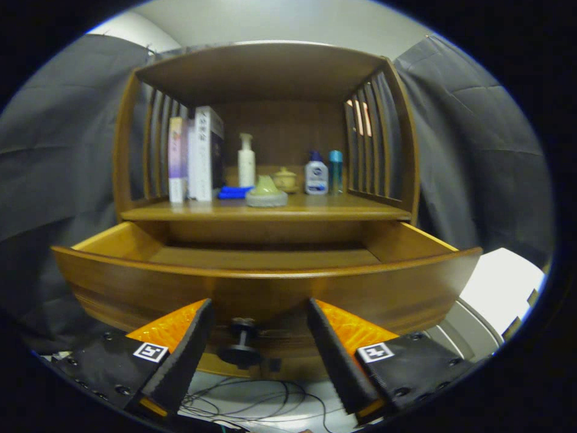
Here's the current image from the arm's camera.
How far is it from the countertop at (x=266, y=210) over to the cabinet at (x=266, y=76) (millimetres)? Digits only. 432
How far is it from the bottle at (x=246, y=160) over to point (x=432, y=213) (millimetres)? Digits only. 987
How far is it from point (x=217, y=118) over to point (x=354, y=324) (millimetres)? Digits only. 599
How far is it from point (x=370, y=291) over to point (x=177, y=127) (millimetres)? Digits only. 523
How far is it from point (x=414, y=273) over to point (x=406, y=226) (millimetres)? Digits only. 188
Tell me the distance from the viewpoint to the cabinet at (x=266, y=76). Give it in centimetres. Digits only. 40.7
